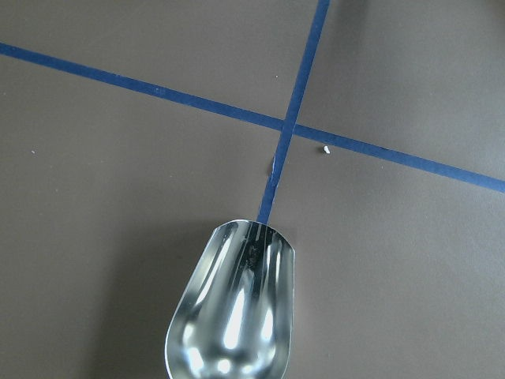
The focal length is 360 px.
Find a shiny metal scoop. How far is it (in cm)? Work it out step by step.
Position in the image: (230, 327)
Edges: (181, 298), (292, 301)
Span in the image = √((292 - 181)² + (301 - 298)²) = 111 px
Real span ≈ 9.2 cm
Distance from the camera = focal length × real span / span in the image = 360 × 9.2 / 111 = 29.8 cm
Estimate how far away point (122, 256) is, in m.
0.32
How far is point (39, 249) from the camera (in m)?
0.32
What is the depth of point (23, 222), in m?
0.32
